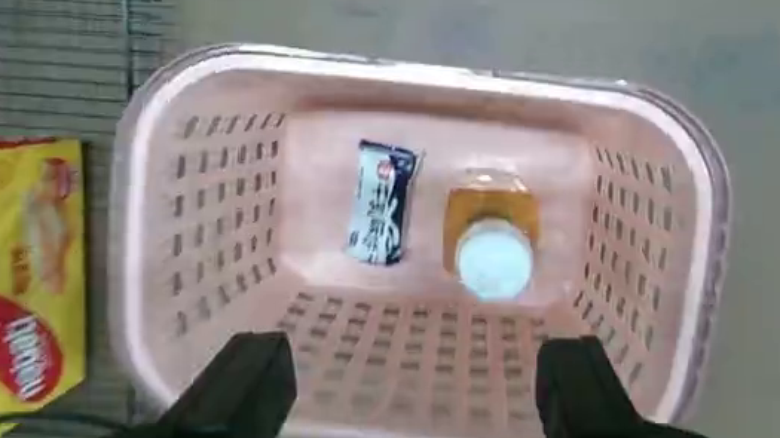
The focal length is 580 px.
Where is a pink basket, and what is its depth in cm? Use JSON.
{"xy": [424, 82], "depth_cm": 27.5}
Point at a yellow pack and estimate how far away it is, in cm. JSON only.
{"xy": [28, 273], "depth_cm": 40.5}
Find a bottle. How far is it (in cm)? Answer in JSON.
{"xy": [495, 236], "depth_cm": 28.6}
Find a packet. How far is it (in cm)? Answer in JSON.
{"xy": [379, 204], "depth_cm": 42.5}
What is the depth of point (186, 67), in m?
0.270
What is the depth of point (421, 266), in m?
0.452
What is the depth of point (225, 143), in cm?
34.5
